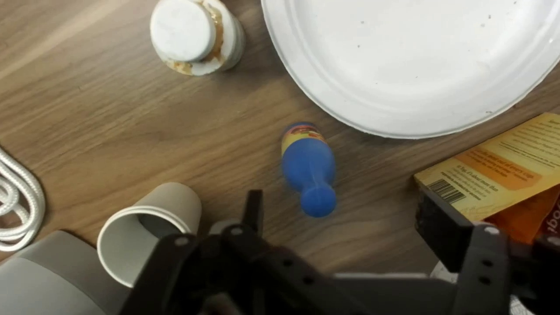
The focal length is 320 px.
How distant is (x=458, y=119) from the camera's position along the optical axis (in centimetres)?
22.8

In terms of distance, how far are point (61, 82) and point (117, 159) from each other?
0.068 m

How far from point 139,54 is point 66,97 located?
0.066 m

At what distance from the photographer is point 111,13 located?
0.736 feet

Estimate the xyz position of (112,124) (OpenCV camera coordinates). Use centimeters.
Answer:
(-13.1, -2.7, 24.8)

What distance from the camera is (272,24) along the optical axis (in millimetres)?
211

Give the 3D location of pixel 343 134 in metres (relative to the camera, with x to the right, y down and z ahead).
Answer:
(0.049, -0.020, 0.253)

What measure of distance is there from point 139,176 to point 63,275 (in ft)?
0.292

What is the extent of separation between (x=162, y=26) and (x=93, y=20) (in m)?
0.125

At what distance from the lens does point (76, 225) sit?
0.902 ft

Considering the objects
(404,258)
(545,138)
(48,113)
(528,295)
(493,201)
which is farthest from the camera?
(404,258)

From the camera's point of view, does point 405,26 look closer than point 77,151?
Yes

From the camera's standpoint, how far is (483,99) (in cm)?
22.8

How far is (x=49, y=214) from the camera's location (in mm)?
271

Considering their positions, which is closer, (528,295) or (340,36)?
(528,295)

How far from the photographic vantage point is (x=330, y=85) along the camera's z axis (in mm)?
226

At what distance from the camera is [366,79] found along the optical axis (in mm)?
237

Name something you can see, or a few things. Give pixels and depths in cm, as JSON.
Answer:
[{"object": "bare white plate", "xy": [393, 66], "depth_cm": 23.6}, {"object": "blue bottle", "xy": [308, 166], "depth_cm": 17.0}, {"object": "white-capped bottle", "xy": [197, 36], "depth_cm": 14.0}, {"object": "paper cup", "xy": [148, 232], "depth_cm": 25.8}, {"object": "open yellow carton", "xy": [503, 162], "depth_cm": 21.9}]
